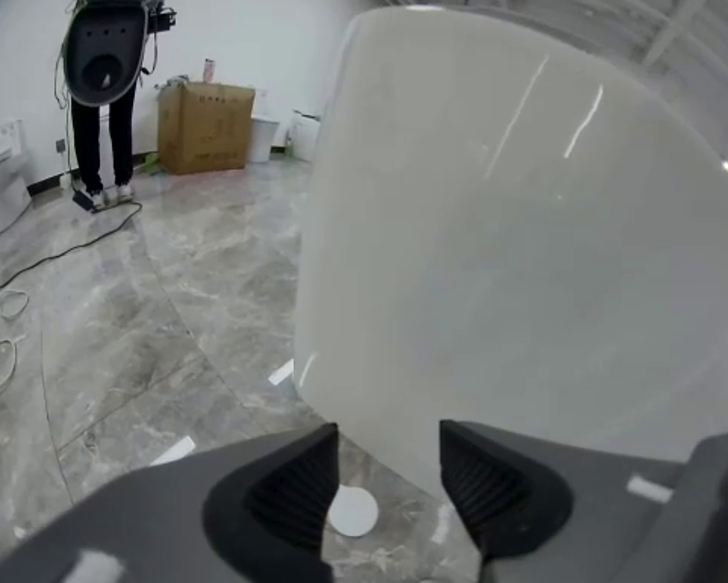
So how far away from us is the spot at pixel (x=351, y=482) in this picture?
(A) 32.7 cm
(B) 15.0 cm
A
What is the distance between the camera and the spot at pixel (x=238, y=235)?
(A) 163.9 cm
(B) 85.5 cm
B
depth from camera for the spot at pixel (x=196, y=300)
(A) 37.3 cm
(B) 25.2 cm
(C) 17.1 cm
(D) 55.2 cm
D
